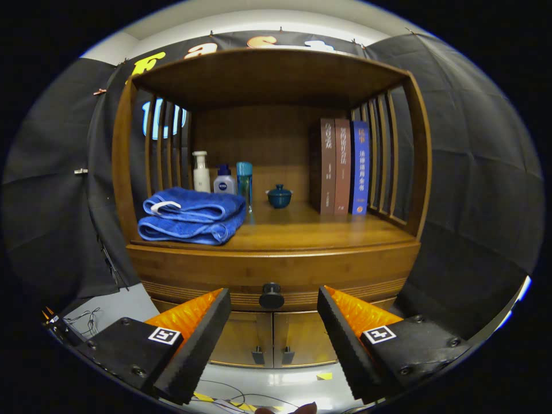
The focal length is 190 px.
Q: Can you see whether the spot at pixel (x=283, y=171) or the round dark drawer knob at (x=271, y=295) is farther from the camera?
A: The spot at pixel (x=283, y=171) is more distant.
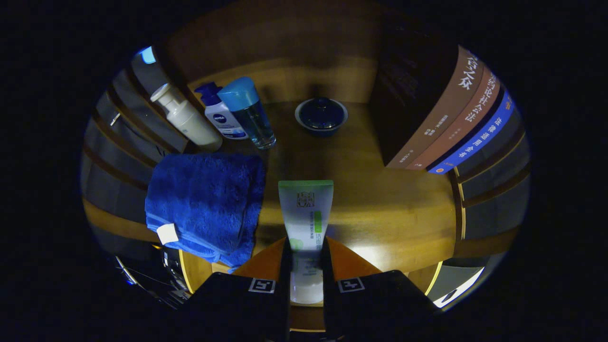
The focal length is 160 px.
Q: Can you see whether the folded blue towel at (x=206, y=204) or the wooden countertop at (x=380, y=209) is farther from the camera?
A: The wooden countertop is more distant.
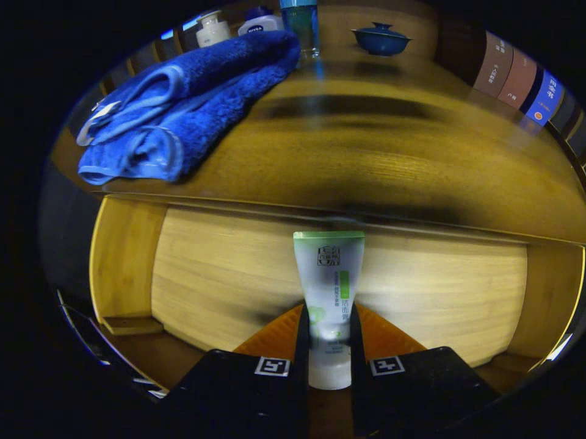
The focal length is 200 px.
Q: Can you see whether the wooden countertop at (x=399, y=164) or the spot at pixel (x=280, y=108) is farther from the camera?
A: The spot at pixel (x=280, y=108) is more distant.
